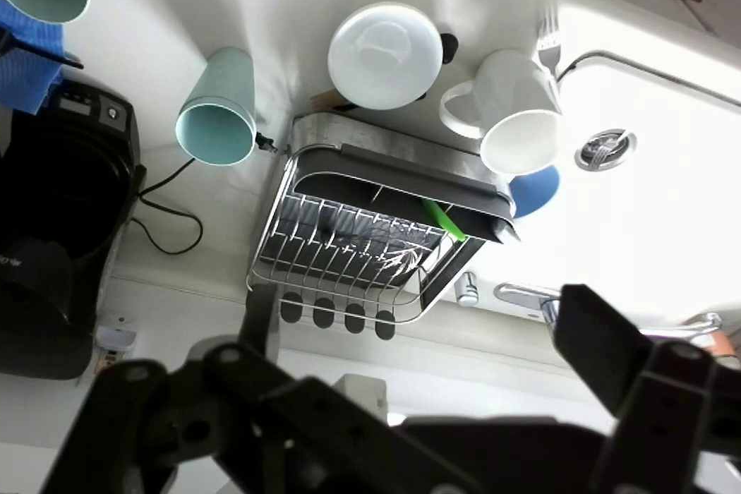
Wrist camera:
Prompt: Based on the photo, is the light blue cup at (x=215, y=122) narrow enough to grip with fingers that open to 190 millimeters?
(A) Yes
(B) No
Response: A

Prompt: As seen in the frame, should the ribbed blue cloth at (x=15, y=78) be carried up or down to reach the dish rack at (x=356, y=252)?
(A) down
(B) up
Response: A

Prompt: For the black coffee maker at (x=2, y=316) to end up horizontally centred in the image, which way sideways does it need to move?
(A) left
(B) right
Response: B

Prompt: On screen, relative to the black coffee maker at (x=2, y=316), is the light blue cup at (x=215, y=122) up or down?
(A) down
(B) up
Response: B

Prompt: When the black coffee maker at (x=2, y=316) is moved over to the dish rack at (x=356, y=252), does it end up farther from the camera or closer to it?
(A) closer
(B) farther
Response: B

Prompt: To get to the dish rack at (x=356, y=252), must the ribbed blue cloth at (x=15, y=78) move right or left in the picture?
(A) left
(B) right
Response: B

